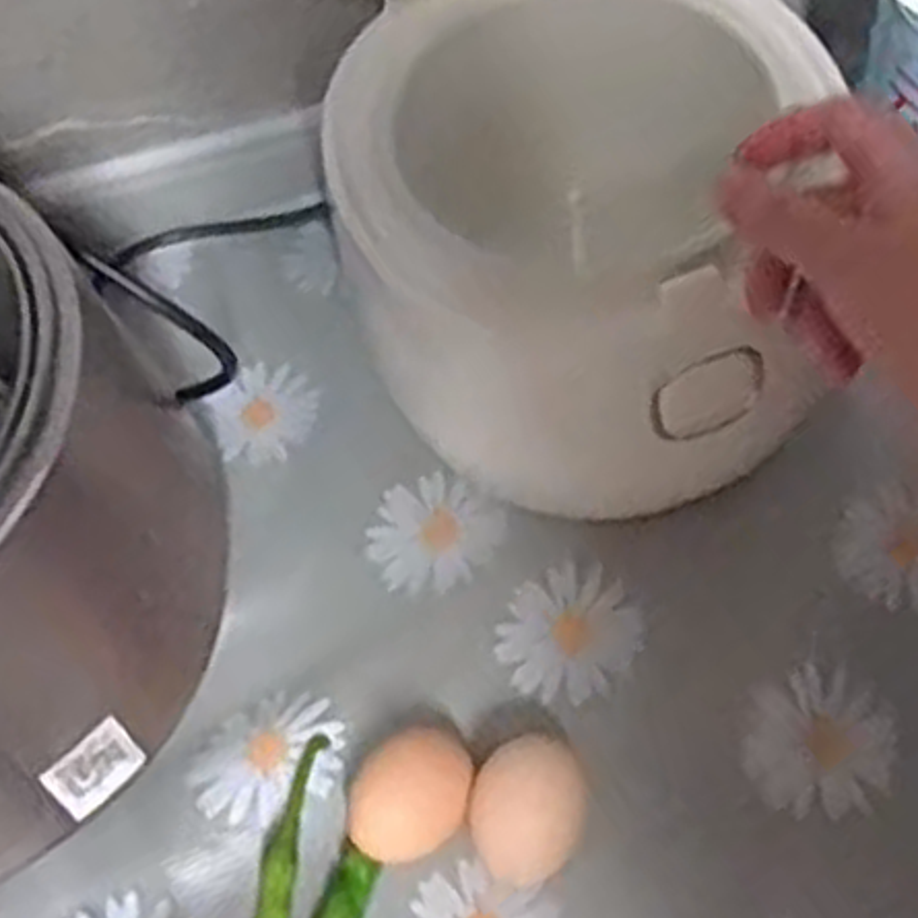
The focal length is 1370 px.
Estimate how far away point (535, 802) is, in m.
0.50
